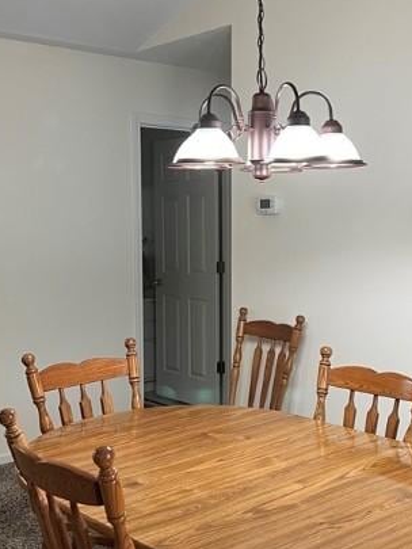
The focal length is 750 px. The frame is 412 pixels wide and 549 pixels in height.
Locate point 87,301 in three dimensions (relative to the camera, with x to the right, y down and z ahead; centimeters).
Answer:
(-73, 17, 472)

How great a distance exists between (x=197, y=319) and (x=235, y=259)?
169 centimetres

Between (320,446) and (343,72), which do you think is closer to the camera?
(320,446)

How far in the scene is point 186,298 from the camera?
18.7 ft

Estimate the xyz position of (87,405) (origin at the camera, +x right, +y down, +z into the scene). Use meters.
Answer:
(-0.44, 0.49, 2.85)

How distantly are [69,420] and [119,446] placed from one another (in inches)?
17.9

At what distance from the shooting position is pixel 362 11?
3.27 metres

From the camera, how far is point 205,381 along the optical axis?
556 cm

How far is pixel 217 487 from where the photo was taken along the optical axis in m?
1.98

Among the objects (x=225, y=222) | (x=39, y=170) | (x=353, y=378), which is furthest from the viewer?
(x=225, y=222)

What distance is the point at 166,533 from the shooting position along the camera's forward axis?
1.69m

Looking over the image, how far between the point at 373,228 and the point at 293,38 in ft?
3.41

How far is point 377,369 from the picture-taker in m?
3.29

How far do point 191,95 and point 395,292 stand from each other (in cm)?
251

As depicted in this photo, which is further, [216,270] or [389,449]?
[216,270]

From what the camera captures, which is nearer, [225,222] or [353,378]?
[353,378]

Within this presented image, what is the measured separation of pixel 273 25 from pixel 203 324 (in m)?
2.50

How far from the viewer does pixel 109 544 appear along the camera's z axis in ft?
7.38

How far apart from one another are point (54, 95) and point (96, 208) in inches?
28.0

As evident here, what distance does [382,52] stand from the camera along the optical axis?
10.5ft

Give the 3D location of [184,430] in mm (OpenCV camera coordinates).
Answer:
(-68, 524, 2525)

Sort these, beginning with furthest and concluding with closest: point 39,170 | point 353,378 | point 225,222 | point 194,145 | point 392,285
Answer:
point 225,222 > point 39,170 > point 392,285 > point 353,378 > point 194,145

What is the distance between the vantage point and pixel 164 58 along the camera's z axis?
4.80 metres
